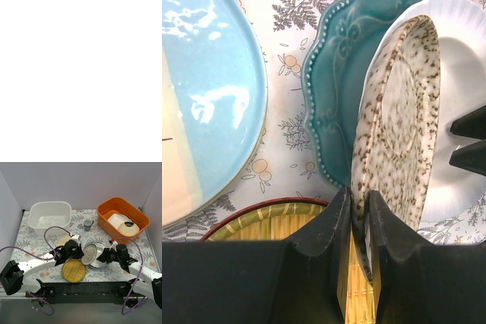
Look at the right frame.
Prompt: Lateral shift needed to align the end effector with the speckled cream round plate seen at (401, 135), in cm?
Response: right 2.9cm

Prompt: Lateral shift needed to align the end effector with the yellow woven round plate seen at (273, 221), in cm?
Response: left 7.0cm

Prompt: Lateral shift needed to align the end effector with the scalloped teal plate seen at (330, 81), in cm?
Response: left 2.2cm

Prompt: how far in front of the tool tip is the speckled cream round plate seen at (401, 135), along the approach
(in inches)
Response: approximately 2.1in

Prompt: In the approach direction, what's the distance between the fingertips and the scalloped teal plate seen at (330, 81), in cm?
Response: approximately 8.7cm

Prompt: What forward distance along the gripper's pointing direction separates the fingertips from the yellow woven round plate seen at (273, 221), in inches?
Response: approximately 0.7in

